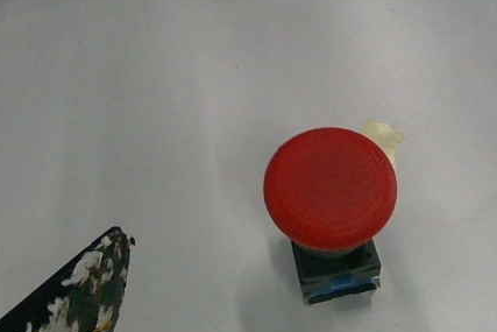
For a two-finger grasp, how wide is the red button at (328, 183) in inches? Return JSON.
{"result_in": 1.5}
